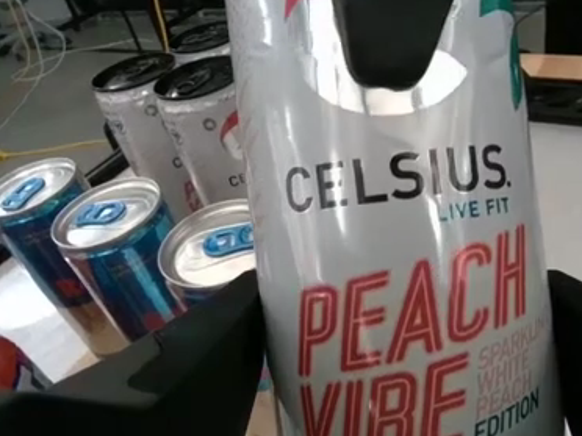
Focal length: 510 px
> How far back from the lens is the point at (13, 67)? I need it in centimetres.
It's roughly 445.1 centimetres from the lens.
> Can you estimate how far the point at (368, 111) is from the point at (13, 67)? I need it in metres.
Roughly 5.104 metres.
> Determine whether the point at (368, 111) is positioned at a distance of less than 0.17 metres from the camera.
Yes.
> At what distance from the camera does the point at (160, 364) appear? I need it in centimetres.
About 6.8 centimetres from the camera.
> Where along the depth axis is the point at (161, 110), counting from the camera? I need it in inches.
Somewhere near 11.3 inches.
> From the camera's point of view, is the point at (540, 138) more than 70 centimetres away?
No.
